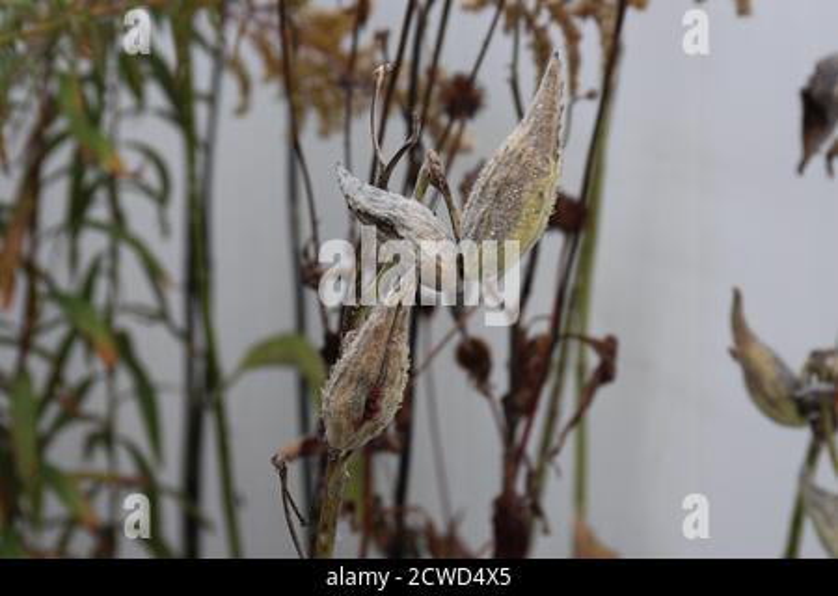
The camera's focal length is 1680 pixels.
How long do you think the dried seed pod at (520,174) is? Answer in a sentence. Based on the photo, the length of the dried seed pod at (520,174) is estimated at 8 centimeters.
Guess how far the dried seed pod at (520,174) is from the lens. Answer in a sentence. From the viewpoint of this photo, the dried seed pod at (520,174) is 61 centimeters away.
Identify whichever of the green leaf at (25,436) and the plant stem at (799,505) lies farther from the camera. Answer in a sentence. Between the green leaf at (25,436) and the plant stem at (799,505), the object deeper in the scene is the green leaf.
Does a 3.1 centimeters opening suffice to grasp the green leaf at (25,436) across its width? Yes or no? Yes.
